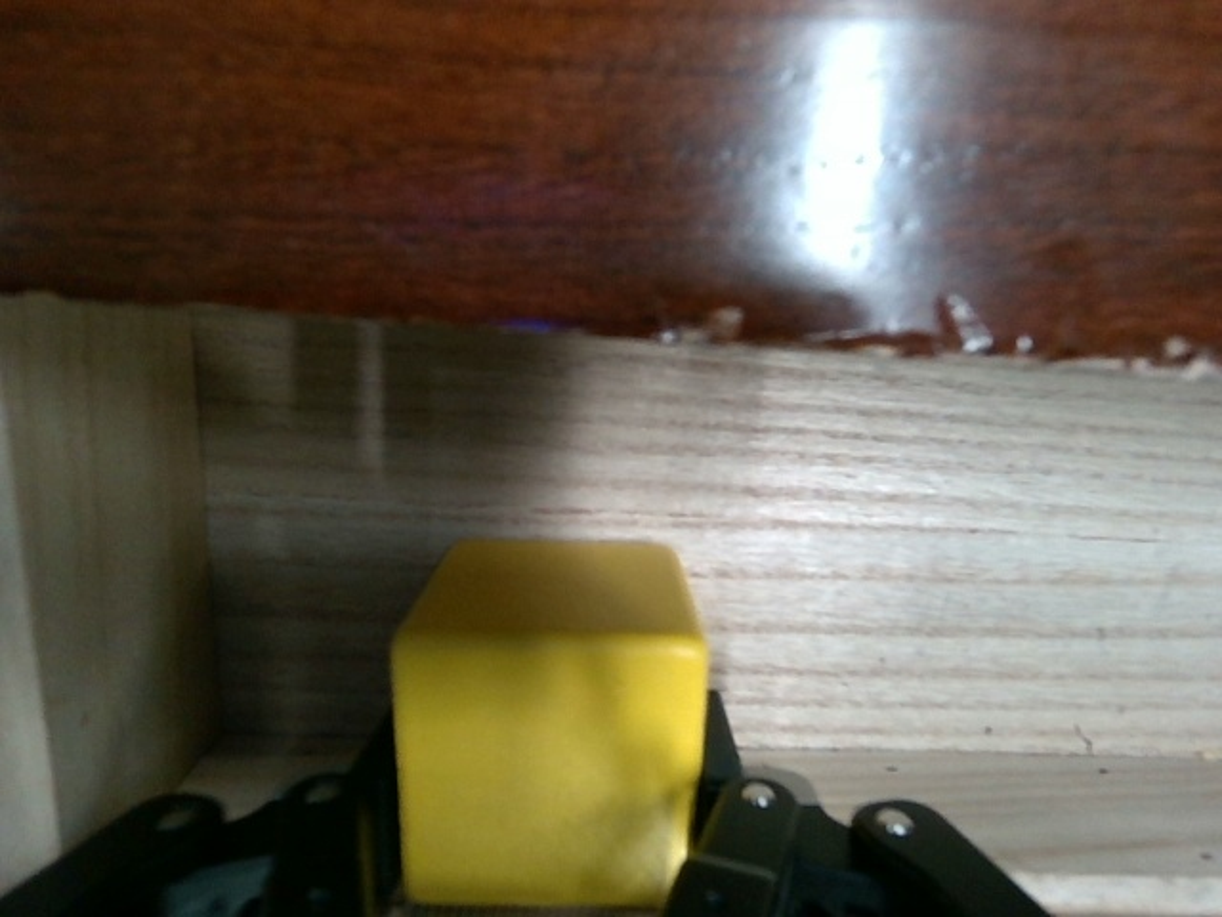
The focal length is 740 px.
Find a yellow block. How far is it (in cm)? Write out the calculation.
Location: (548, 660)
Edges: (395, 722), (702, 725)
Size in pixels = sqrt((702 - 395)^2 + (725 - 722)^2) = 307 px
Actual size: about 4.8 cm
Distance from the camera = focal length * actual size / size in pixels = 740 * 4.8 / 307 = 11.6 cm
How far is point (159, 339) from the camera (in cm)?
13.4
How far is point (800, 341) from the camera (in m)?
0.07
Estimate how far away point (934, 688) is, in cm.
16.8
